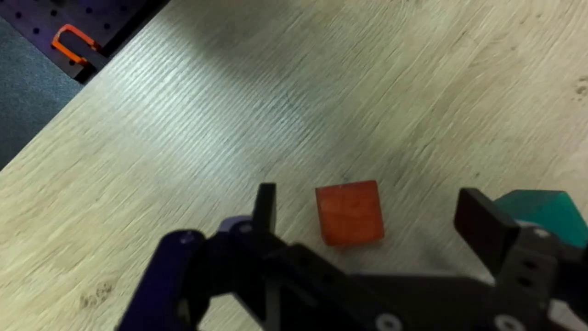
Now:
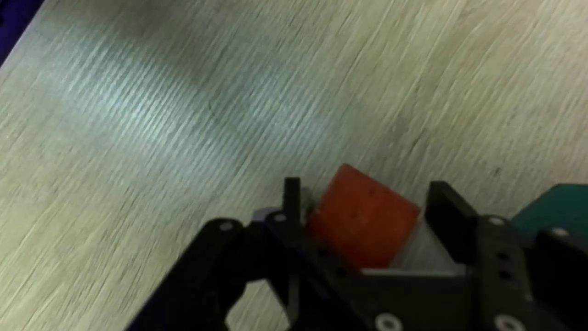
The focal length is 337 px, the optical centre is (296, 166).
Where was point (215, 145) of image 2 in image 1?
[286, 123]
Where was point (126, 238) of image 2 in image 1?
[211, 178]
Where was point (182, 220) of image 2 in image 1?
[254, 171]
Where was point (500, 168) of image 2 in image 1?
[479, 173]
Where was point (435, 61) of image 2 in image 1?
[448, 93]
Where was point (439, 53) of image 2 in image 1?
[452, 88]
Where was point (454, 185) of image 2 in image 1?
[447, 179]
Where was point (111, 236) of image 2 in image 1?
[200, 174]
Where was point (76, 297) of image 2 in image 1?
[167, 214]
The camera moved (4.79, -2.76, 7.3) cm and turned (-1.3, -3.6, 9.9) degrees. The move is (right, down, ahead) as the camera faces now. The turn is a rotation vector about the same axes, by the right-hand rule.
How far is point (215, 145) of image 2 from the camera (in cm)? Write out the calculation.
Same point in image 1: (286, 123)
Lens distortion: small
With the camera's turn undone = (286, 123) rotated by (1.3, 3.6, -9.9) degrees = (299, 116)
Shift in x = 299 − 215 = 84 px
Pixels from centre = 299 − 296 = 3 px
Depth = (focal length × move right − pixels from centre × move ahead) ÷ shift = (337 × 4.79 − 3 × 7.3) ÷ 84 = (1614.23 − 21.9) ÷ 84 = 1592.33 ÷ 84 = 19.0 cm
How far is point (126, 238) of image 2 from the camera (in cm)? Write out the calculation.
Same point in image 1: (211, 178)
Lens distortion: small
With the camera's turn undone = (211, 178) rotated by (1.3, 3.6, -9.9) degrees = (236, 183)
Shift in x = 236 − 126 = 110 px
Pixels from centre = 236 − 296 = -60 px
Depth = (focal length × move right − pixels from centre × move ahead) ÷ shift = (337 × 4.79 − (-60) × 7.3) ÷ 110 = (1614.23 − (-438)) ÷ 110 = 2052.23 ÷ 110 = 18.7 cm
